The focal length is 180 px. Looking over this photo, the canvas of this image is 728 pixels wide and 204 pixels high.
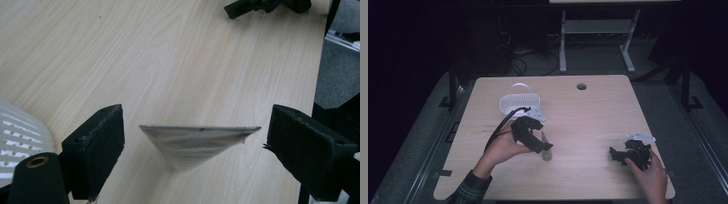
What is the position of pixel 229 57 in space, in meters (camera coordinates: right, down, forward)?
(0.076, -0.069, 0.286)

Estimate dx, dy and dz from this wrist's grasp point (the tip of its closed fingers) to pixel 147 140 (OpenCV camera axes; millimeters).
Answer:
(-51, 40, 117)

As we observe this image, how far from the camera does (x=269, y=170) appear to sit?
0.23 metres

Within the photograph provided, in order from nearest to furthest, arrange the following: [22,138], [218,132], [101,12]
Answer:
[218,132] < [22,138] < [101,12]

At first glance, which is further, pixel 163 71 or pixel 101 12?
pixel 101 12

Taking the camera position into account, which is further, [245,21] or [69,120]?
[245,21]

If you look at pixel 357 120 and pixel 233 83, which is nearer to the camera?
pixel 233 83

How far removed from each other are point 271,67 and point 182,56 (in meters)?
0.14

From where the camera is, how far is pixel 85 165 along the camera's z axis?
65 millimetres

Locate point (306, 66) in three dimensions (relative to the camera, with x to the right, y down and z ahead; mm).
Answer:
(201, -56, 291)

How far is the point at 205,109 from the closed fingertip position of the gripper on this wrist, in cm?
14.0

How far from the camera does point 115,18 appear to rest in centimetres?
29.6

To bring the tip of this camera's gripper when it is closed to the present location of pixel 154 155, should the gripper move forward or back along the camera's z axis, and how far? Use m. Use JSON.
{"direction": "forward", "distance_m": 0.111}

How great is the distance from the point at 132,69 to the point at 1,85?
6.75 inches

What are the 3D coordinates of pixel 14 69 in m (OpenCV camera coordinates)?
(-0.228, -0.045, 0.251)

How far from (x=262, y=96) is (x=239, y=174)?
115 mm

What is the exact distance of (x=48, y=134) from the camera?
0.20m

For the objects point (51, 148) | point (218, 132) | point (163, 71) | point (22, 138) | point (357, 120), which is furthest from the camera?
point (357, 120)

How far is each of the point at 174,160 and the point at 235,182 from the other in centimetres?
11.5

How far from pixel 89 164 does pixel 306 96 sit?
30.2 centimetres

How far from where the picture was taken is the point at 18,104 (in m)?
0.23

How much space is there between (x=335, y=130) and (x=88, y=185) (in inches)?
17.10

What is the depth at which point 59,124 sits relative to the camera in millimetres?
229

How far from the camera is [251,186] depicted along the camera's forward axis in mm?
220

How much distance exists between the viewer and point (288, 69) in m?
0.29

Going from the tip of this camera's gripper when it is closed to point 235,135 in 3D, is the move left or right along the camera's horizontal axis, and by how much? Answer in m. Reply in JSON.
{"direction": "right", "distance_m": 0.020}

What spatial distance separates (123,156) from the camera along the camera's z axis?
0.22 m
